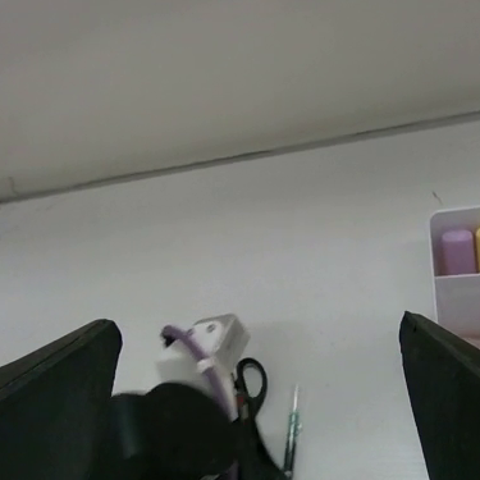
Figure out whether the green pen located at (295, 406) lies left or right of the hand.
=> Right!
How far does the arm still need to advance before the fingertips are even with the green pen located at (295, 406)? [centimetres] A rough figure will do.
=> 12 centimetres along the approach axis.
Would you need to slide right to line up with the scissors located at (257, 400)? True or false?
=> false
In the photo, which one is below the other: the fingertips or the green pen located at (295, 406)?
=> In the photo, the green pen located at (295, 406) is below the fingertips.
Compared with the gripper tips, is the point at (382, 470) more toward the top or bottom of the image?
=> The point at (382, 470) is nearer the bottom of the image than the gripper tips.
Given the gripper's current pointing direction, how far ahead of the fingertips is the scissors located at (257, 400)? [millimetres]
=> That'd be 135 millimetres.
